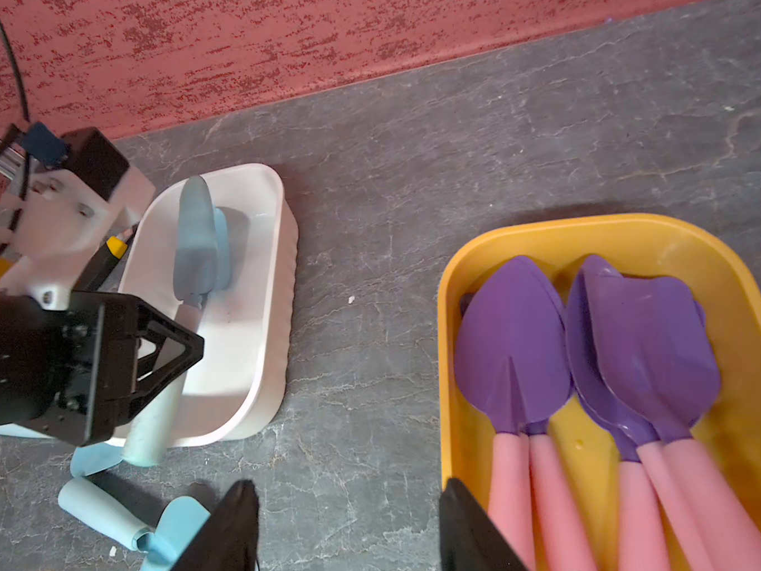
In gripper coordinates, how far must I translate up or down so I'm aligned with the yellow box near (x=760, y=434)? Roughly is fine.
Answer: The gripper should go 6 centimetres down.
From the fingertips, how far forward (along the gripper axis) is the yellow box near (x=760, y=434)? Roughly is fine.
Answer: Around 8 centimetres to go.
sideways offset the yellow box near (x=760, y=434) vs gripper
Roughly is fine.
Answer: Around 21 centimetres right.
